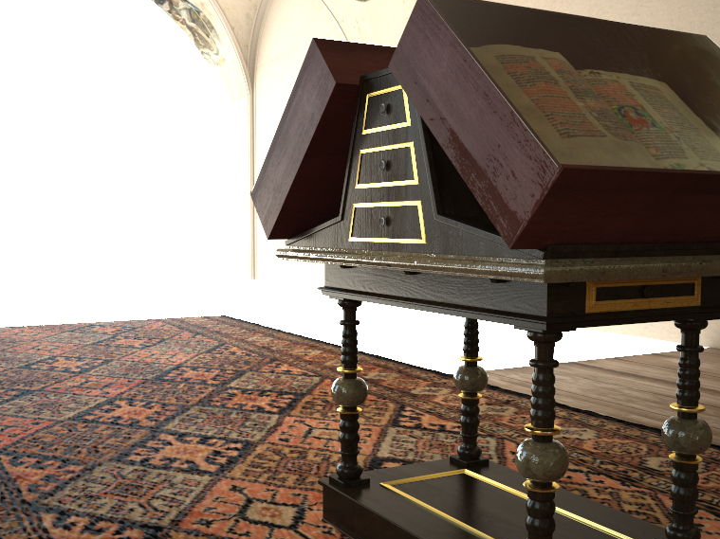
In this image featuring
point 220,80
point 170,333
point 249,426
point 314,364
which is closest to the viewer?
point 249,426

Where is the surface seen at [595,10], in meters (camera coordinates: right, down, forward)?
(2.80, -3.08, 10.26)

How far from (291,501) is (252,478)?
1.31ft

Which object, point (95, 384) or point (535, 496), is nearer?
point (535, 496)

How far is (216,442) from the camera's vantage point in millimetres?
4815

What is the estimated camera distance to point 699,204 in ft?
7.74

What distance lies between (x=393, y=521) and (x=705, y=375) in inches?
200

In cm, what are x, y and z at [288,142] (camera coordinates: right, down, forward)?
(-28, -49, 329)

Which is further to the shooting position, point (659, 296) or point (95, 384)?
point (95, 384)

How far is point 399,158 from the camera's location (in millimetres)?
2785

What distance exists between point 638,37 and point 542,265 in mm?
1118

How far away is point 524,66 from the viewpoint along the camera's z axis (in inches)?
93.0

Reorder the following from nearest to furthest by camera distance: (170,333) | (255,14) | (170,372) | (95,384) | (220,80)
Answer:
(95,384)
(170,372)
(170,333)
(255,14)
(220,80)

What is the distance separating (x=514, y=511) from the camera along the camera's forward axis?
10.5 feet

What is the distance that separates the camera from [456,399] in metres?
6.10

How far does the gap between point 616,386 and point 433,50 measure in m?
4.96

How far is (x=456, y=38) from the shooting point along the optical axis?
235 cm

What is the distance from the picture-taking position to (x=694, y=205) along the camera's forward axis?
235 cm

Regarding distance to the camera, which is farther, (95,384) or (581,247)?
(95,384)

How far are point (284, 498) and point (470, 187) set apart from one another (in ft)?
6.90

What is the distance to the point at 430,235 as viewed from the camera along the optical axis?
8.68ft

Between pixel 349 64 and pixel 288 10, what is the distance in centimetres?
1517

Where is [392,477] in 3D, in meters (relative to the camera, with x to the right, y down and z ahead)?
(0.14, 0.90, 3.60)
